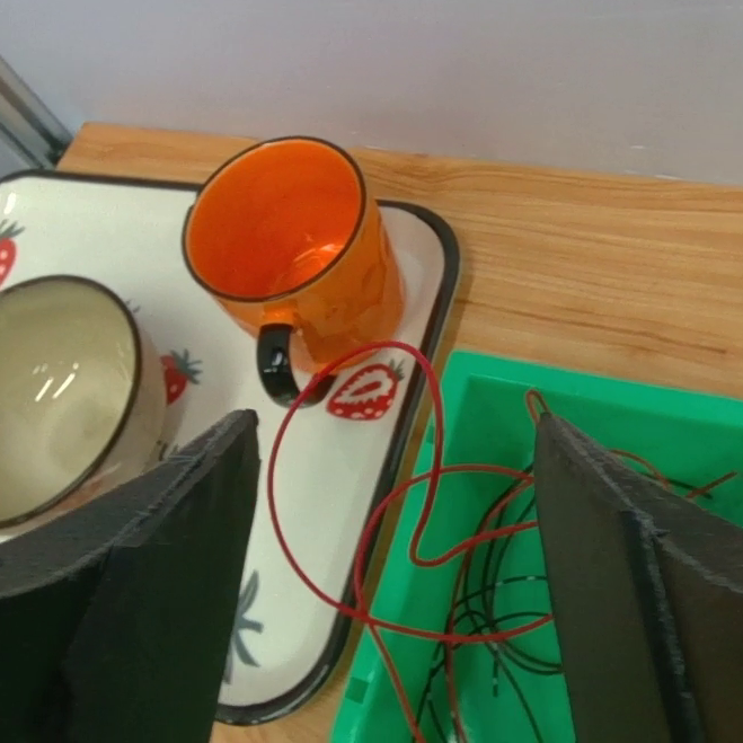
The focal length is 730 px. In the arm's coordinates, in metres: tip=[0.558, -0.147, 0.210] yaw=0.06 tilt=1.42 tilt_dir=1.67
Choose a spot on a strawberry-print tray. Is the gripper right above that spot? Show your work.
Strawberry-print tray: at (52, 222)
Spot straight below the gripper: (502, 612)
Gap right in the picture ≈ -0.278 m
Gap up in the picture ≈ 0.253 m
Picture right, in the arm's axes = (cos(yaw), sin(yaw)) = (cos(0.06), sin(0.06)) = (0.998, 0.060)
Picture up, in the arm's axes = (-sin(yaw), cos(yaw)) = (-0.060, 0.998)
Move = gap right · picture right + gap up · picture up = -0.278 · (0.998, 0.060) + 0.253 · (-0.060, 0.998) = (-0.293, 0.236) m
New position = tip + move = (0.558, -0.147) + (-0.293, 0.236) = (0.265, 0.089) m
Distance to move = √((-0.293)² + 0.236²) = 0.376 m
Lined up (within 0.02 m)? 0.376 ≥ 0.02, so no
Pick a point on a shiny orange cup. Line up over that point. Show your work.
Shiny orange cup: at (286, 242)
Spot straight below the gripper: (502, 612)
Gap right in the picture ≈ -0.098 m
Gap up in the picture ≈ 0.185 m
Picture right, in the arm's axes = (cos(yaw), sin(yaw)) = (cos(0.06), sin(0.06)) = (0.998, 0.060)
Picture up, in the arm's axes = (-sin(yaw), cos(yaw)) = (-0.060, 0.998)
Move = gap right · picture right + gap up · picture up = -0.098 · (0.998, 0.060) + 0.185 · (-0.060, 0.998) = (-0.109, 0.179) m
New position = tip + move = (0.558, -0.147) + (-0.109, 0.179) = (0.449, 0.032) m
Distance to move = √((-0.109)² + 0.179²) = 0.210 m
Lined up before the move (within 0.02 m)? 0.210 ≥ 0.02, so no
